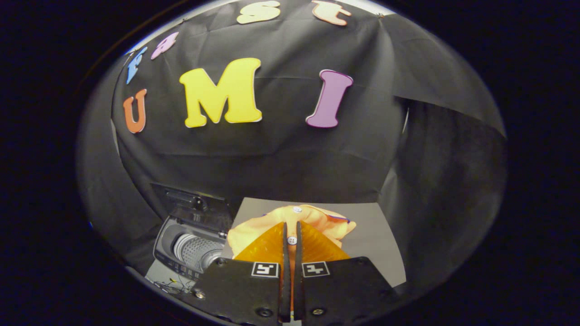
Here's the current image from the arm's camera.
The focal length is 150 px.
less depth (the small white button seen at (292, 240) vs the table seen at (376, 244)) = the small white button
which nearer point (319, 103) or the black cloth wall seen at (281, 154) = point (319, 103)
point (236, 137) range from camera = 57.9 centimeters
z offset point (393, 193) from point (286, 231) = 47.9 centimeters
which farther point (396, 184) or point (273, 255) = point (396, 184)
viewer distance to point (179, 155) = 62.1 centimeters
the table seen at (376, 244) to point (179, 155) dist = 93.5 centimeters
